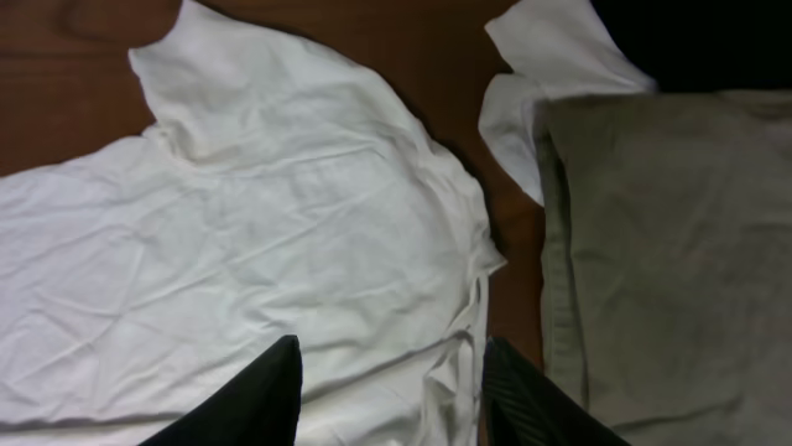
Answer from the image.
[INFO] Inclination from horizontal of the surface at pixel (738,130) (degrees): 7
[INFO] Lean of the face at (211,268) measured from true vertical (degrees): 90
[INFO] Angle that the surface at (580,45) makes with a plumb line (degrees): 78
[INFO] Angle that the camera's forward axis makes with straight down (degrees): 6
